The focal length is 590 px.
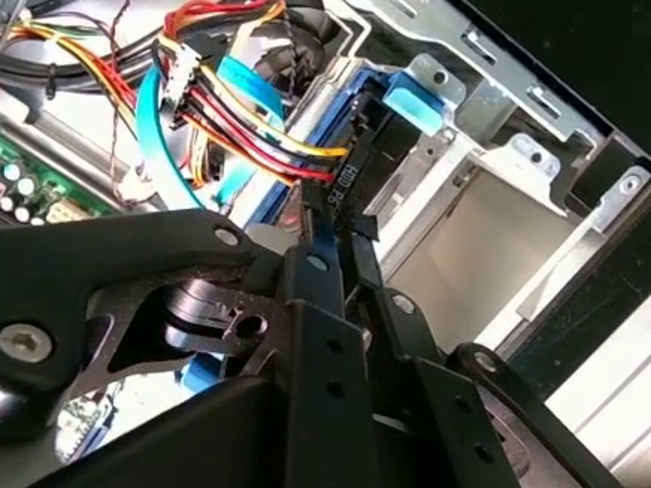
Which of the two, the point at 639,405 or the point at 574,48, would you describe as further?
the point at 639,405

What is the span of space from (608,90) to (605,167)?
2.2 cm

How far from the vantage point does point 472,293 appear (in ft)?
0.80

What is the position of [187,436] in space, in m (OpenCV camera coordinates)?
(-0.017, 0.024, 0.070)

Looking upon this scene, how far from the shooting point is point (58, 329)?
7.2 centimetres

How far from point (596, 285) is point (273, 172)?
0.10 metres

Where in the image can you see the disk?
[394, 111]

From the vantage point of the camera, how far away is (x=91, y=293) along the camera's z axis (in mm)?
80

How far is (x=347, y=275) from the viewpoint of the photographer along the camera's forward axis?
0.14 m

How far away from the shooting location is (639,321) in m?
0.37

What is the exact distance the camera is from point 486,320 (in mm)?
189

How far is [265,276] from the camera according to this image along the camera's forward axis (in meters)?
0.12

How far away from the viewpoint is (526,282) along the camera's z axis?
0.17 m

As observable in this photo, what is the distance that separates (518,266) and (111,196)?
219mm

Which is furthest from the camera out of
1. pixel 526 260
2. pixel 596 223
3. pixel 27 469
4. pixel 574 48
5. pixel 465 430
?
pixel 526 260

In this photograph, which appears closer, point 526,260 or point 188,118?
point 188,118

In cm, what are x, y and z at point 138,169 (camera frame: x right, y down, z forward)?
(-9.7, -3.9, 30.4)

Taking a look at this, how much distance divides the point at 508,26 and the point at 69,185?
9.69 inches
